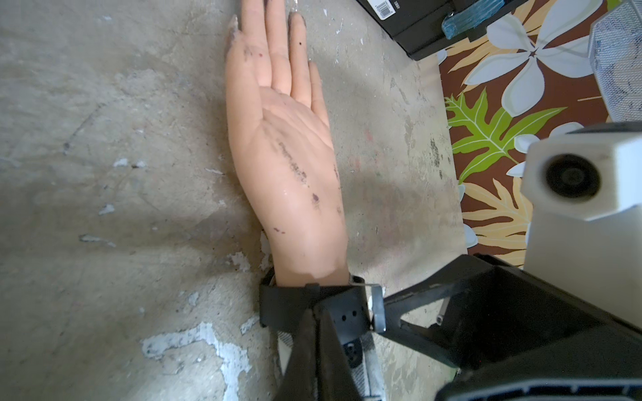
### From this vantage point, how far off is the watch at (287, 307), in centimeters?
11.5

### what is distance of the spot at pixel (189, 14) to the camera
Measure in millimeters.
132

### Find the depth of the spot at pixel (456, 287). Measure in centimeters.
12.8

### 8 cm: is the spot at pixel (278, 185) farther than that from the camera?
yep

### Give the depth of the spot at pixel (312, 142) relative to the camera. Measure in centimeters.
14.2

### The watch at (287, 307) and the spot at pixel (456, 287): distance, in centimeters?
9.6

